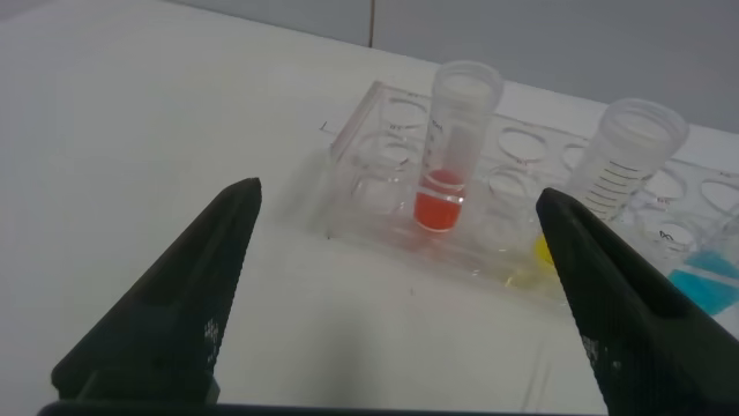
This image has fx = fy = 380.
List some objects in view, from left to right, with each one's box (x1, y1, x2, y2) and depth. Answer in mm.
1. clear plastic test tube: [415, 61, 503, 232]; 168 mm
2. clear plastic test tube: [565, 98, 689, 221]; 151 mm

